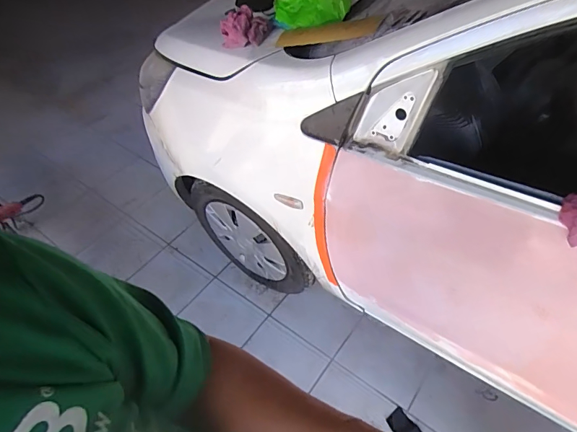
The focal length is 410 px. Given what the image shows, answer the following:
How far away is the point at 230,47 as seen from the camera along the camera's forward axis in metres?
1.084

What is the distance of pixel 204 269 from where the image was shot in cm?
192.4

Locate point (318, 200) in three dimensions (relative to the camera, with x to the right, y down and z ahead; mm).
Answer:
(76, -41, 1026)

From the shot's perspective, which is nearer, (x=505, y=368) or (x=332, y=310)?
(x=505, y=368)

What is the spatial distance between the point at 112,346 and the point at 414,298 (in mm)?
899

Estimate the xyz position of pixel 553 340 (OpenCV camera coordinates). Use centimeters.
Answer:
(53.0, 24.9, 79.2)

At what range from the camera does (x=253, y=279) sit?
5.868 ft

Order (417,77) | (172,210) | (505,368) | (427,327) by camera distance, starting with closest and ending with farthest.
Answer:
(417,77), (505,368), (427,327), (172,210)

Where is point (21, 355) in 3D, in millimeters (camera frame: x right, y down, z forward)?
(-124, 65, 206)

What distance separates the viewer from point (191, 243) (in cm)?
204.4

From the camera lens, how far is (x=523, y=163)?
1.097 metres

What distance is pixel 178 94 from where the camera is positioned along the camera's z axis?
1.305 m

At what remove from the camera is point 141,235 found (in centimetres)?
219.2

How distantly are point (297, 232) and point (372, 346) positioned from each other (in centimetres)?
62.0

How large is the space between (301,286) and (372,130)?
0.847m

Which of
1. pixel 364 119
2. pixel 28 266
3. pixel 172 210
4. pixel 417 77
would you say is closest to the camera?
pixel 28 266

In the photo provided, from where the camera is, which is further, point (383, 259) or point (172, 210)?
point (172, 210)

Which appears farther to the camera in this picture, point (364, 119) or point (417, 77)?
point (364, 119)

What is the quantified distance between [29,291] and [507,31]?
0.665 meters

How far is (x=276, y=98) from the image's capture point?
3.667 ft

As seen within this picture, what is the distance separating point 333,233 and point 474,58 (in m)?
0.563

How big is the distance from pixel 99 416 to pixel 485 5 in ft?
2.301

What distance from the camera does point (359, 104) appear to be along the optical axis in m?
0.819
